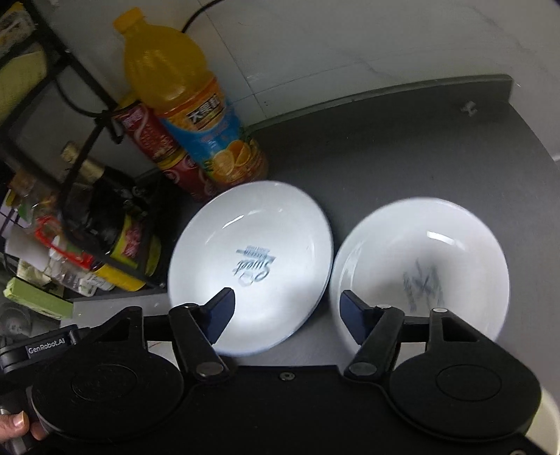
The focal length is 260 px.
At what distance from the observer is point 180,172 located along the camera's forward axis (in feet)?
1.088

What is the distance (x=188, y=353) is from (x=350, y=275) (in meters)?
0.199

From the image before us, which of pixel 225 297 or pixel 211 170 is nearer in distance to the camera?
pixel 225 297

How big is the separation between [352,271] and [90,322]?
1.585 ft

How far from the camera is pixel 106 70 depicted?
0.232 metres

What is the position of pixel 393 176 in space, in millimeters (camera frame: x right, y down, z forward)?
(131, -67, 298)

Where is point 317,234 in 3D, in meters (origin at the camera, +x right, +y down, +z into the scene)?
(0.030, 0.003, 0.265)

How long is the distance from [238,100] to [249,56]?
69mm

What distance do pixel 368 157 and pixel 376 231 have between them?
0.411 ft

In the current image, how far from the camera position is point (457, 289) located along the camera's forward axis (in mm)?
209

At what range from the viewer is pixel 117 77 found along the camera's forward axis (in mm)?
247

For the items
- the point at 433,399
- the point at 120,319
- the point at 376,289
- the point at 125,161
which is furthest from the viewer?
the point at 125,161

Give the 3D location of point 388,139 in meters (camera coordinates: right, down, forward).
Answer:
(0.139, -0.127, 0.327)

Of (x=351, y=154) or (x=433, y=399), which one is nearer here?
(x=433, y=399)

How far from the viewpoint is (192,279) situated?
0.306 m

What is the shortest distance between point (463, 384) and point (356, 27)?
1.114ft

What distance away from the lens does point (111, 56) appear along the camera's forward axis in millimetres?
219

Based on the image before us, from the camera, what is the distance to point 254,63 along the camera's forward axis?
0.902ft

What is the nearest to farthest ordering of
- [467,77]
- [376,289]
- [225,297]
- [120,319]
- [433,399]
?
[433,399], [120,319], [225,297], [376,289], [467,77]

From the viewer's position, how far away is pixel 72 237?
198 mm

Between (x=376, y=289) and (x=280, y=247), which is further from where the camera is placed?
(x=280, y=247)

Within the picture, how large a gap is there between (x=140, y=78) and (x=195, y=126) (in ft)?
0.269

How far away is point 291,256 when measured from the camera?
11.28 inches
